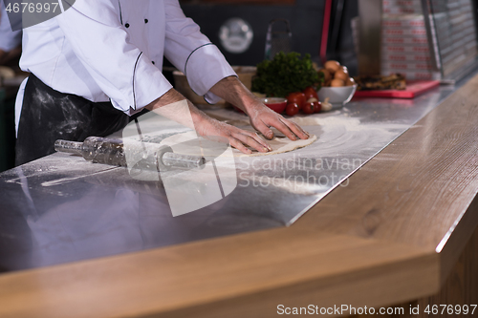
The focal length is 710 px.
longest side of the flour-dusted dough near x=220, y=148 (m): 0.4
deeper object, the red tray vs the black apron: red tray
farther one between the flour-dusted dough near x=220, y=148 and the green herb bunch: green herb bunch
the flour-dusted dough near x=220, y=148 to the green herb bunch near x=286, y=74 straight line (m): 0.7
